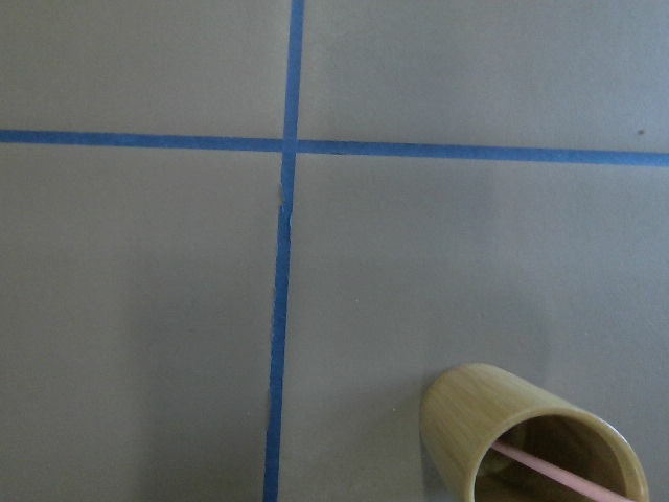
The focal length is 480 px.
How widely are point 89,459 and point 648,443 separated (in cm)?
39.9

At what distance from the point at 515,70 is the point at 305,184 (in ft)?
0.591

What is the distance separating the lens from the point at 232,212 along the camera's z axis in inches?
13.97

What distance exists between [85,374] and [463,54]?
14.33 inches

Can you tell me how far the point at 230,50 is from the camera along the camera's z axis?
1.192 feet

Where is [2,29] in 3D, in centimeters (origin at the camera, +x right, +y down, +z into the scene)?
(-25.2, -16.6, 36.3)

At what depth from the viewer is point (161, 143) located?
358 mm

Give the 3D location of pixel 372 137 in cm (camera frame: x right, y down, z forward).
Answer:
(2.7, -8.3, 35.9)

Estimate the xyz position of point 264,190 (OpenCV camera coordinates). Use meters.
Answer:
(-0.052, -0.043, 0.356)

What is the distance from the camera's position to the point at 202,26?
14.35 inches

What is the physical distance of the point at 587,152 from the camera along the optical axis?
1.179 ft

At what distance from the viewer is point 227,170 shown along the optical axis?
1.171 ft

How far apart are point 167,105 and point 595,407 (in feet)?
1.254

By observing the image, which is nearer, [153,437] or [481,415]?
[481,415]

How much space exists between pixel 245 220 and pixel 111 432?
17.8 cm

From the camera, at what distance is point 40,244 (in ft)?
1.156

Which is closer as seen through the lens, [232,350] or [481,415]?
[481,415]

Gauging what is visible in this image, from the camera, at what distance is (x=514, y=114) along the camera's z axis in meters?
0.361

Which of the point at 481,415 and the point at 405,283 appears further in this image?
the point at 405,283

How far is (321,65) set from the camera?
0.363 m

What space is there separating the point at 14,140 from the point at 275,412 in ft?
0.910
